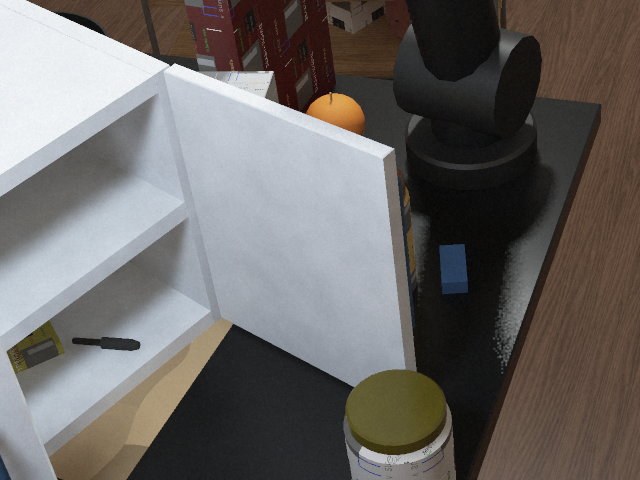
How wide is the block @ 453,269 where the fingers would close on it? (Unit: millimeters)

23mm or so.

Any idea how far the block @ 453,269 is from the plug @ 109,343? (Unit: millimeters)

About 334mm.

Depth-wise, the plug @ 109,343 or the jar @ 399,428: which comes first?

The jar is in front.

